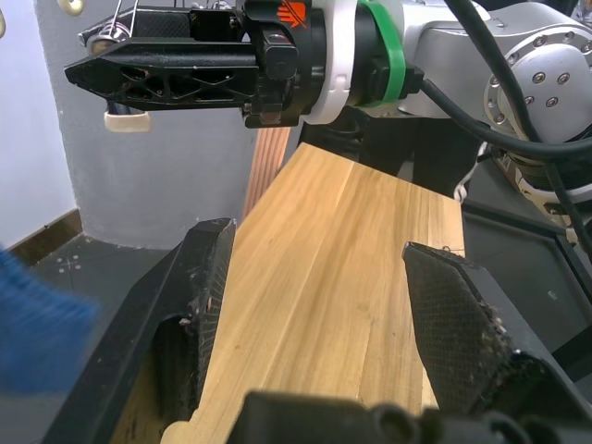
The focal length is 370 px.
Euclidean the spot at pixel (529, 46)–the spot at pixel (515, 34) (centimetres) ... 0.9
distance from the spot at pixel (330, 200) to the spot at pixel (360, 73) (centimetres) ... 39.5
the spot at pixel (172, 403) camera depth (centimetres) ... 6.6
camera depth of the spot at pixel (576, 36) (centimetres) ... 16.9
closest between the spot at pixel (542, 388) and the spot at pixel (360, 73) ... spot at pixel (542, 388)
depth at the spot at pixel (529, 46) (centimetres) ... 17.2
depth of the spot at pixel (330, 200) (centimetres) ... 55.7
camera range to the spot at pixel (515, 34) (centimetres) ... 17.1
